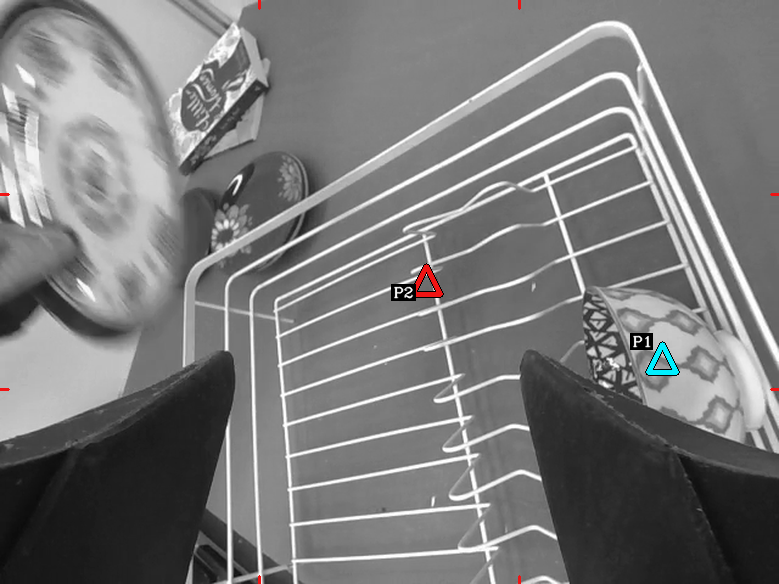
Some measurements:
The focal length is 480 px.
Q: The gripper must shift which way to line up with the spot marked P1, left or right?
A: right
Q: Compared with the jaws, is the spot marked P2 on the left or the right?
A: right
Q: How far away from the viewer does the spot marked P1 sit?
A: 19.5 cm
